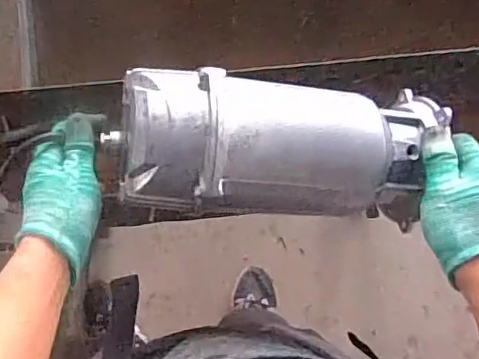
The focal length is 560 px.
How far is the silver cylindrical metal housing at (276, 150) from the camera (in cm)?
52.5
